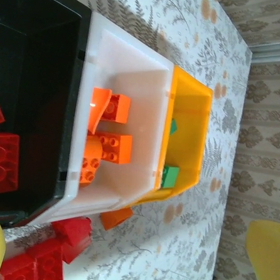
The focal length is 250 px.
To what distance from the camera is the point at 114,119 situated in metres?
0.275

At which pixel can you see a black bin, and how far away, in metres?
[47, 83], 0.186 metres

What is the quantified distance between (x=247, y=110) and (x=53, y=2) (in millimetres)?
757

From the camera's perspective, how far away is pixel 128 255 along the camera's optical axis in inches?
15.33

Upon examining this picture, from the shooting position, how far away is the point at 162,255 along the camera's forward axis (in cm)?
48.0

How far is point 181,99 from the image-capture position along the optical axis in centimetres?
37.8

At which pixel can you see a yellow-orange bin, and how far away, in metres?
(190, 118), 0.375 metres

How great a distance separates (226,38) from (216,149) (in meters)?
0.265

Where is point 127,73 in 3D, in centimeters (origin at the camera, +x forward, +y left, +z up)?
(29.2, 1.6, 8.0)

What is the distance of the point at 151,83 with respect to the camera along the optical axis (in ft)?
0.906

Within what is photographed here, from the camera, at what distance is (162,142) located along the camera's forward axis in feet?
0.901

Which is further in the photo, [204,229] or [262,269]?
[204,229]

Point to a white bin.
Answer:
(124, 62)

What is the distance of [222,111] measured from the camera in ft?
2.064

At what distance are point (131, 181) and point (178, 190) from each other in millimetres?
122

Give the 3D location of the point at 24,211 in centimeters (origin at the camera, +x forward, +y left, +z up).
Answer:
(18.7, 9.2, -5.7)

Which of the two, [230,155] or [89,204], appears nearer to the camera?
[89,204]

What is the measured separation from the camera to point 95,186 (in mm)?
294

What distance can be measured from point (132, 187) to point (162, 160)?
0.046m

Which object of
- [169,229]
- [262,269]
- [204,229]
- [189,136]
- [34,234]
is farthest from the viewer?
[204,229]
